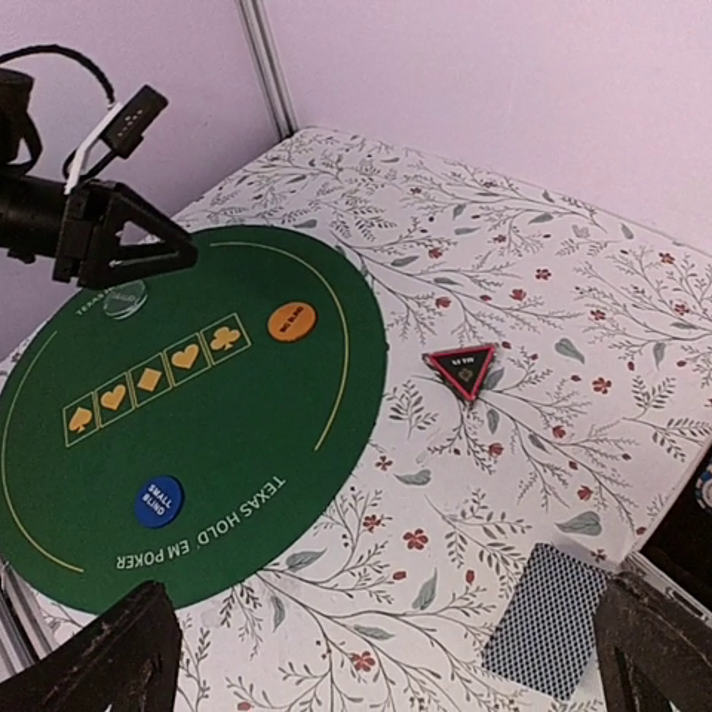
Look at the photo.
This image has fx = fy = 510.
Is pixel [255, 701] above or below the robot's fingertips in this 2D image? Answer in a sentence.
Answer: Pixel [255, 701] appears below the robot's fingertips in the 2D image.
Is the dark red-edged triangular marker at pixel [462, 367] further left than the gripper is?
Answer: No
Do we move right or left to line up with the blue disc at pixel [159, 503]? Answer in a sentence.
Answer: With the gripper as reference, the blue disc at pixel [159, 503] sits to the left.
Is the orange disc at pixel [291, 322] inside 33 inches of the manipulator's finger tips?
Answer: Yes
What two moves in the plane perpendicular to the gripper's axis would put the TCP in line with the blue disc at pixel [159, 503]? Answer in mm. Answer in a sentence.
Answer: The in-plane displacement from the gripper axis to the blue disc at pixel [159, 503] amounts to 187 millimeters left and 192 millimeters down.
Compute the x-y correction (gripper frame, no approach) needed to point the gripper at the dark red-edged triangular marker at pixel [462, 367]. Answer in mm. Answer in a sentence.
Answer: The sideways and vertical offset from the gripper's axis to the dark red-edged triangular marker at pixel [462, 367] is 69 millimeters right and 103 millimeters down.
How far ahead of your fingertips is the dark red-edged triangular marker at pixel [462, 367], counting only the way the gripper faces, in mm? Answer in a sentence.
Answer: Depth-wise, along the approach, the dark red-edged triangular marker at pixel [462, 367] lies in front of the fingers by 315 millimeters.
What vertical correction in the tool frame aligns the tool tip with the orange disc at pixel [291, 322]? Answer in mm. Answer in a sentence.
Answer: The gripper's vertical error to the orange disc at pixel [291, 322], expressed in its own frame, is 97 millimeters down.
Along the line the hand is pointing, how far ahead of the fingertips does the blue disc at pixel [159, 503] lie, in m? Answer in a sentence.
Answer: The approach depth from the fingertips to the blue disc at pixel [159, 503] is about 0.235 meters.
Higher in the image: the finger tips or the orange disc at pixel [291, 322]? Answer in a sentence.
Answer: In the image, the orange disc at pixel [291, 322] appears higher than the finger tips.
